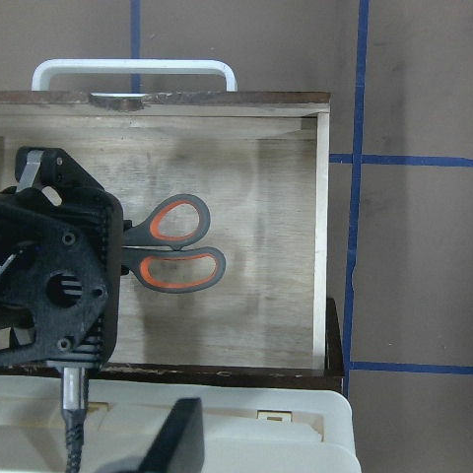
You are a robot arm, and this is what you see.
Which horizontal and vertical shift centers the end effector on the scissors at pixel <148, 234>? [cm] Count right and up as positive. -14.2, +3.9
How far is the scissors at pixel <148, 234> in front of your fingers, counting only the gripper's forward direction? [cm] 21.7
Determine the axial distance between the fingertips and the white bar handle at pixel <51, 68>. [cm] 22.0
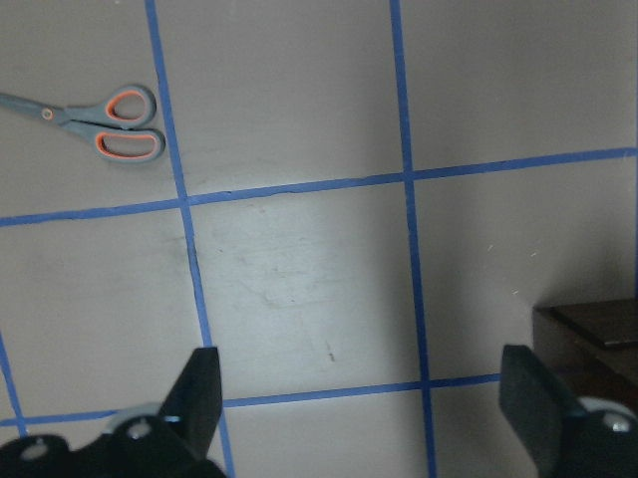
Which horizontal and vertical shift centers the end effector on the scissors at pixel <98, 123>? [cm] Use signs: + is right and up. -25.3, +8.7
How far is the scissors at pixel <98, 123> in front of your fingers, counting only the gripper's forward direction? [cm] 33.4
